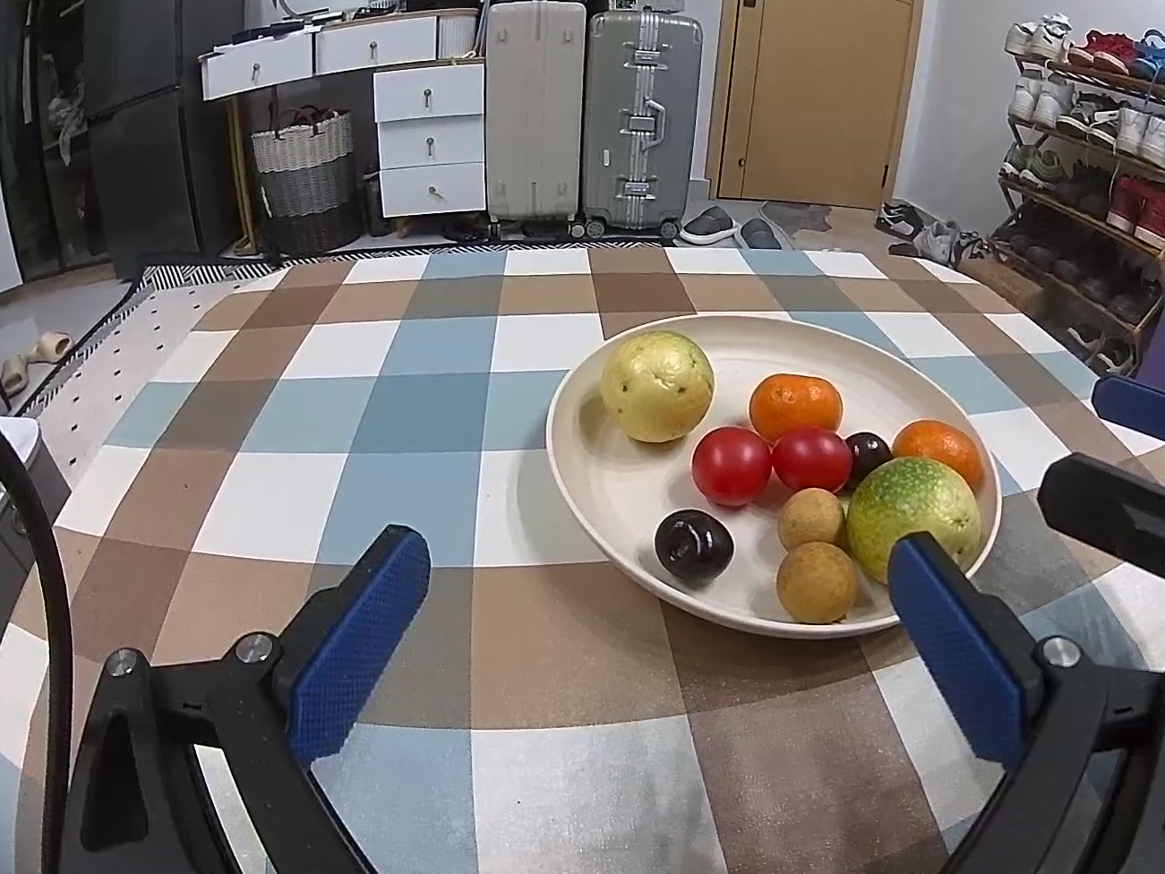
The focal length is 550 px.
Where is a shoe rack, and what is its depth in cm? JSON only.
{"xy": [1073, 74], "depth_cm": 125.0}
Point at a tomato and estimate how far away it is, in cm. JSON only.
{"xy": [729, 458], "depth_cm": 24.1}
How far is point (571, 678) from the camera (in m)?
0.18
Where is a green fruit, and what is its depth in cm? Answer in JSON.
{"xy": [908, 495], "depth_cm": 19.2}
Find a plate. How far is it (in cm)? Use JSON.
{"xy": [620, 487], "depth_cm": 25.9}
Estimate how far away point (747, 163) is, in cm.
244.7
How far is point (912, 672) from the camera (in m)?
0.18
